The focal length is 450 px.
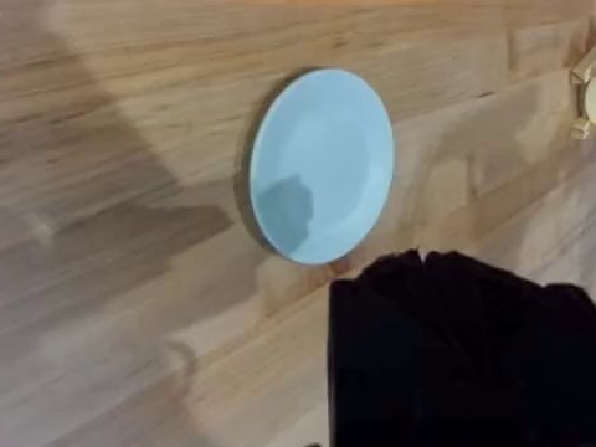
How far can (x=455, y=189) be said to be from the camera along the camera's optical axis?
379 millimetres

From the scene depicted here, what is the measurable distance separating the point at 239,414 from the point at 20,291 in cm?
14.8

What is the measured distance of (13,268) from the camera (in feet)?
0.60

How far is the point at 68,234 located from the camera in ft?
0.63

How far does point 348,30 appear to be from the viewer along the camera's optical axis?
0.27 m

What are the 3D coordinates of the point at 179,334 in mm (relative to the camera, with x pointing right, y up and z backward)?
(-61, -58, -238)

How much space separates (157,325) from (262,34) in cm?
15.5

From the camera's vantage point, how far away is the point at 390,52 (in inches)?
11.48

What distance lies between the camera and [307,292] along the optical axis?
0.956 feet

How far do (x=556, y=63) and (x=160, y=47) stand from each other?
0.42m

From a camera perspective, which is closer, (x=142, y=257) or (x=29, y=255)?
(x=29, y=255)

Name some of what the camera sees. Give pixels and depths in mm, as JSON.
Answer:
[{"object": "plate", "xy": [322, 164], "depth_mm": 269}]

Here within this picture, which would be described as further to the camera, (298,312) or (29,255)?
(298,312)

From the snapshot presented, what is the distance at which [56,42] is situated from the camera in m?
0.17

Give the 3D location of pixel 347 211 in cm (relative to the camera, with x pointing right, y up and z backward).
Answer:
(3.2, 0.8, -29.1)

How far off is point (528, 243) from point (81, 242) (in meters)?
0.48

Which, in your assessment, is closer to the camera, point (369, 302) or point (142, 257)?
point (369, 302)

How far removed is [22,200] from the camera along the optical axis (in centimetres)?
17.9
